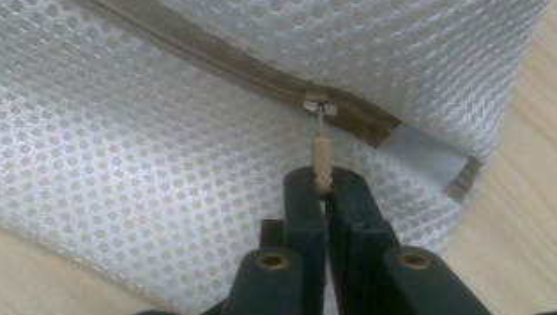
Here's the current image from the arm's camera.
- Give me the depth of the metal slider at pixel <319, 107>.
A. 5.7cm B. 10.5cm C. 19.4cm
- B. 10.5cm
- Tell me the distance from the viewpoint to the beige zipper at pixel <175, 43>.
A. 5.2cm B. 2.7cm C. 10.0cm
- C. 10.0cm
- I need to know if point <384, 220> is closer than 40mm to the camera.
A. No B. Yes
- A. No
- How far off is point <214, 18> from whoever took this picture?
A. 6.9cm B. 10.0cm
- B. 10.0cm
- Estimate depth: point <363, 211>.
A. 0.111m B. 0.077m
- B. 0.077m
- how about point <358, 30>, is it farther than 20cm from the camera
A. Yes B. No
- B. No
